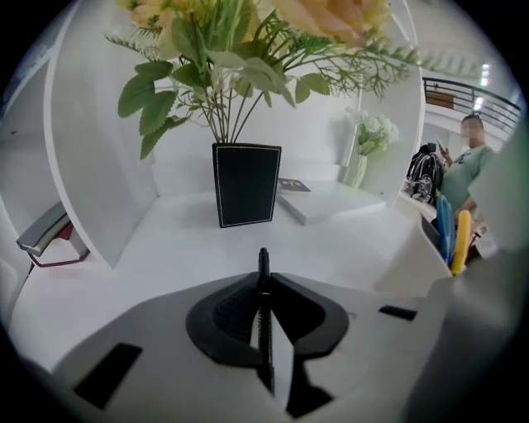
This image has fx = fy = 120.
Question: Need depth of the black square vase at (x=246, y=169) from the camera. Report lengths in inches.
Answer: approximately 6.0 in

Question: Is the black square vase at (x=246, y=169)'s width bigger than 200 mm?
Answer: no

